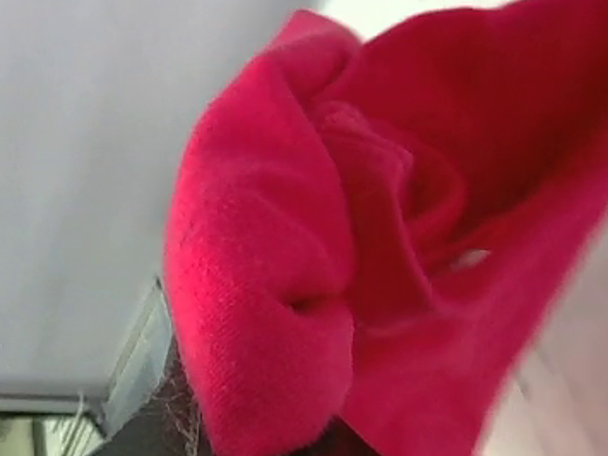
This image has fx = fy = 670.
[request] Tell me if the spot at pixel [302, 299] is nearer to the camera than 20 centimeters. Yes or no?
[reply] yes
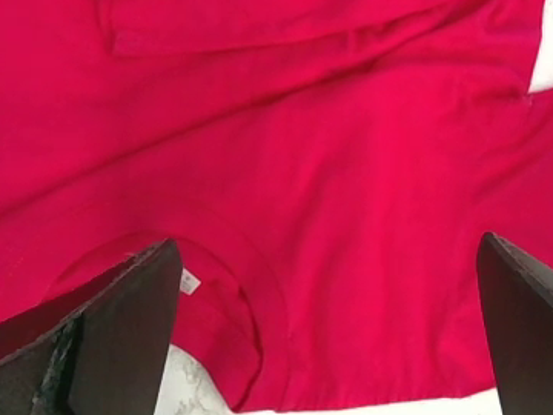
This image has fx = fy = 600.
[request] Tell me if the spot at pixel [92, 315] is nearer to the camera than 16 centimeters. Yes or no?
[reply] yes
